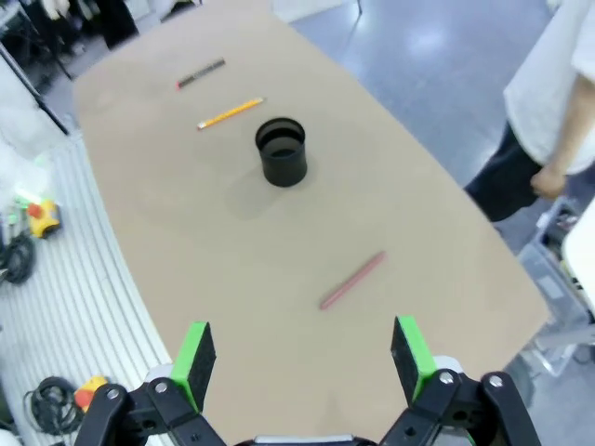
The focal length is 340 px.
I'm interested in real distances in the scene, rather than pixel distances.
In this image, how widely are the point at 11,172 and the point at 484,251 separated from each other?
112.4 centimetres

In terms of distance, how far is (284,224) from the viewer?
583 millimetres

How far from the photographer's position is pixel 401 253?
0.55 metres

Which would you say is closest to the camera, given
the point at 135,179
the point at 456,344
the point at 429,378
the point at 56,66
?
the point at 429,378

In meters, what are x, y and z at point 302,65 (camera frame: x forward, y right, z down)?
(0.717, 0.007, -0.389)

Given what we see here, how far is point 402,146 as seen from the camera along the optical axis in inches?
24.63

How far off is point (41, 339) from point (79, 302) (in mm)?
168

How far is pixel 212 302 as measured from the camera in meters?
0.54

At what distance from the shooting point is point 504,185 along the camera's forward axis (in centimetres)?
89.4

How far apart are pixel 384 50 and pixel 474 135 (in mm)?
834

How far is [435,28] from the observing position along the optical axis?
6.794ft

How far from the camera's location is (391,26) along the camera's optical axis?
6.824 feet

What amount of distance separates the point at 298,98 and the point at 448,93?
5.206ft

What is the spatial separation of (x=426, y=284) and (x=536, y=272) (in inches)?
47.55

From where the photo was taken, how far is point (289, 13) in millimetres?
2179

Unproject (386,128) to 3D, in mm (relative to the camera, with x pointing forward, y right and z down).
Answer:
(642, 174, -210)

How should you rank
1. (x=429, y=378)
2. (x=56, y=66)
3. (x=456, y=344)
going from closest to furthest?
(x=429, y=378)
(x=456, y=344)
(x=56, y=66)

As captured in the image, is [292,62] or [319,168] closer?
[319,168]

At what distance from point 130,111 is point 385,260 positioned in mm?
662

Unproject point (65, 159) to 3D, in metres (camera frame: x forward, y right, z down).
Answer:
(0.835, -0.708, -0.225)

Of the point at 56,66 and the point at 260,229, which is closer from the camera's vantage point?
the point at 260,229

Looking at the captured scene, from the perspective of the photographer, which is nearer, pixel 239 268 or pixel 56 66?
pixel 239 268

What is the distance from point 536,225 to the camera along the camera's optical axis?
4.573ft
